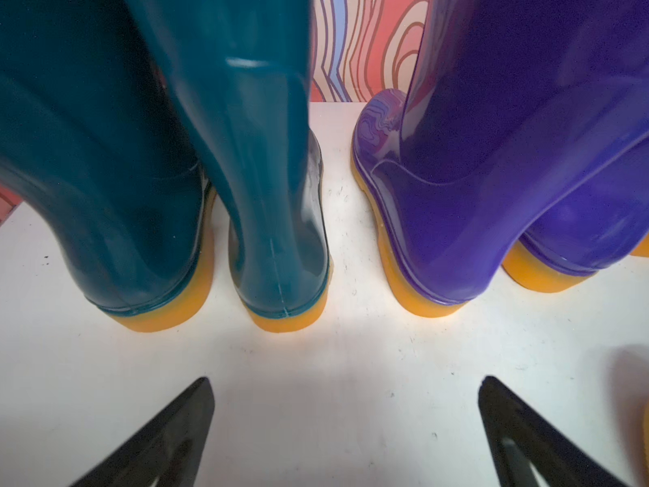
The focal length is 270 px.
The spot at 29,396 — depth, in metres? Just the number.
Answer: 0.162
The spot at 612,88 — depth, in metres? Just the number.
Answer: 0.062
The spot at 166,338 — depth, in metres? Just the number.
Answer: 0.179
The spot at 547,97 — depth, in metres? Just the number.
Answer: 0.075
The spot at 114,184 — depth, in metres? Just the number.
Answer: 0.113
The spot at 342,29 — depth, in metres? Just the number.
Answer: 0.348
